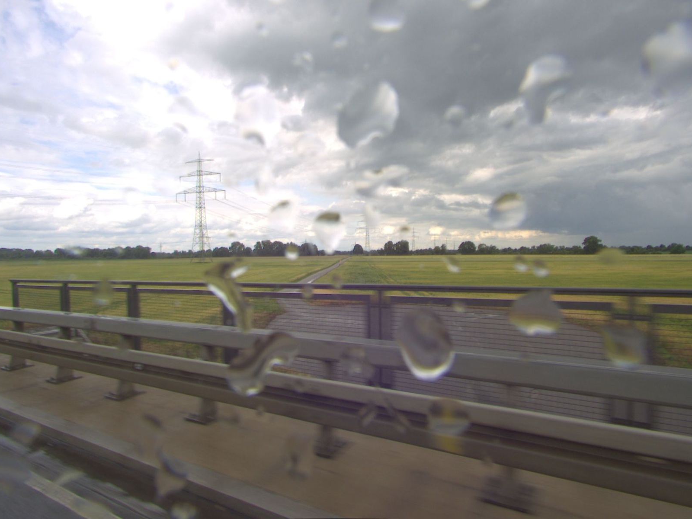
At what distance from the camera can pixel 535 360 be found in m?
23.7

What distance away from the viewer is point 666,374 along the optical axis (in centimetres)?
2024

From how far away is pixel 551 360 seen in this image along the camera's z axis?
23582mm

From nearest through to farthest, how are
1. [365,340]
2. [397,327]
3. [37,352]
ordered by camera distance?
[397,327], [37,352], [365,340]

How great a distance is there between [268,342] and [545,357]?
1653 centimetres

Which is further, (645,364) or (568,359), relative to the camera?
(568,359)

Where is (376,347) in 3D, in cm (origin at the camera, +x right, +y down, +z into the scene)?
(189, 535, 2678)

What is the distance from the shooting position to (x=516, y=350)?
85.2ft

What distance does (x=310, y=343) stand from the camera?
89.4 feet

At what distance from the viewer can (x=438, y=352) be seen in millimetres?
25874

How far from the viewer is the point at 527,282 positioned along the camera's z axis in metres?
69.5

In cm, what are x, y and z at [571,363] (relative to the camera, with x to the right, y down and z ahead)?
(1197, 533, 2275)

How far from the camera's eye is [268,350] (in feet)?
82.0

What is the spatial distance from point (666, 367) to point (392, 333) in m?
23.4

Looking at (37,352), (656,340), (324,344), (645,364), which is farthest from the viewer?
(324,344)

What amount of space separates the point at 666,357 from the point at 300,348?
19.6 metres

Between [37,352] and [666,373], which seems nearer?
[37,352]

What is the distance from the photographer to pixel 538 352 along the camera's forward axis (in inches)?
998

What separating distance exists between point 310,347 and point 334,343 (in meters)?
1.85

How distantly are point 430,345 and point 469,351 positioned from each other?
2.65m

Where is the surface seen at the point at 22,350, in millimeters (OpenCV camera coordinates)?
(-4042, 1085, 5181)

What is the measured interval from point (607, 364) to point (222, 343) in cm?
2140

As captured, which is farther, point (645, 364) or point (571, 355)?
point (571, 355)
